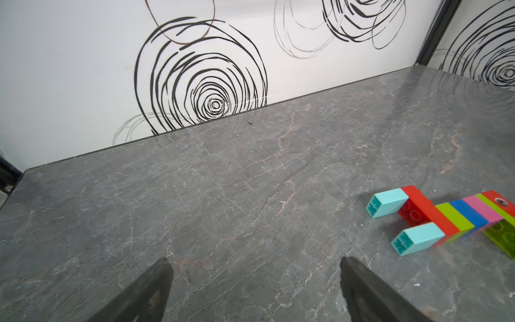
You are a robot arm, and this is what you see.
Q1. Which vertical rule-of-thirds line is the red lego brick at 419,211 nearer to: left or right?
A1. right

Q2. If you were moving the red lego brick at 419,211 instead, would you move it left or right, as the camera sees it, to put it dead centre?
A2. left

